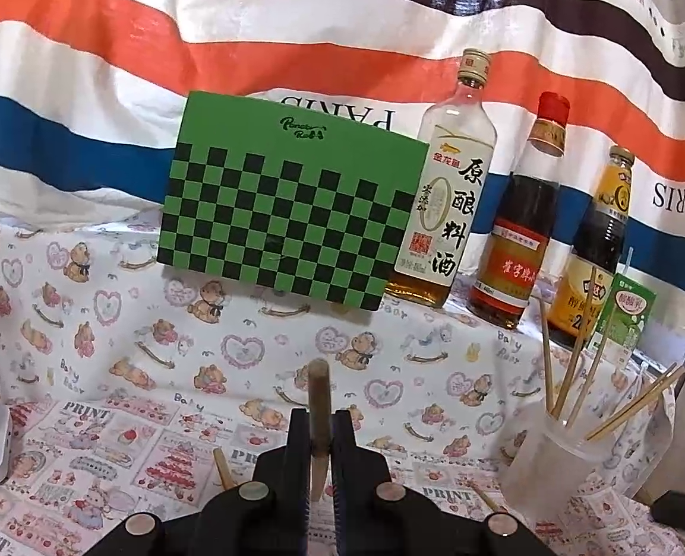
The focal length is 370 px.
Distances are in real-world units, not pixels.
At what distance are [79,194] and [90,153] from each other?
0.044 m

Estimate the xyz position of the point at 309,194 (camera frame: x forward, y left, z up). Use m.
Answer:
(0.244, 0.021, 0.057)

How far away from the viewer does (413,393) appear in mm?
322

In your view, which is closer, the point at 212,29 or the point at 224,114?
the point at 224,114

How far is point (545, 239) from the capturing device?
32.4 cm

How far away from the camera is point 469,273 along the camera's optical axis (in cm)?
37.1

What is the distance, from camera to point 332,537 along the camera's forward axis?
0.687ft

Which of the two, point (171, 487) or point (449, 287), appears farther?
point (449, 287)

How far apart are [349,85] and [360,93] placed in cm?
1.9

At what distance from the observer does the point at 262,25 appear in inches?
10.41

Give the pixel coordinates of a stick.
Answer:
[319, 405]

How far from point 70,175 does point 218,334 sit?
211 millimetres

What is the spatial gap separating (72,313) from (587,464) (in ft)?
1.600

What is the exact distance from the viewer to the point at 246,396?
0.994ft

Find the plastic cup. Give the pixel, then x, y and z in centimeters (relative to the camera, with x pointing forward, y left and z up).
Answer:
(552,453), at (25.6, -19.0, -14.6)

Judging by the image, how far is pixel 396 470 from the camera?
305 millimetres

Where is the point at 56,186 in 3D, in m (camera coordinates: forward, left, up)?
(0.257, 0.261, 0.097)

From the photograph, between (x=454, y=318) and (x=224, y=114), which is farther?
(x=454, y=318)

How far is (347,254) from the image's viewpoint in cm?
25.9
